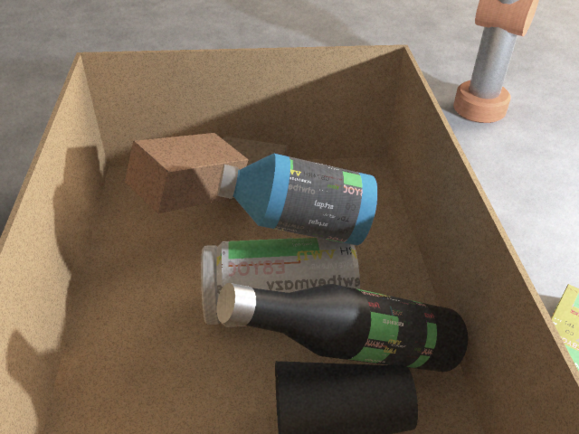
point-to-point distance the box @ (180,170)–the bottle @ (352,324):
235 mm
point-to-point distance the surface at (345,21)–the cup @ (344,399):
893 mm
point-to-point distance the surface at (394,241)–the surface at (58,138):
393 mm
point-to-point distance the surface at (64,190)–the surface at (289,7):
778 mm
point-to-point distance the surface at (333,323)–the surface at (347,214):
114 mm
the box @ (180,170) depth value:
567 mm
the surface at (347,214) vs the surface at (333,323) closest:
The surface at (333,323)
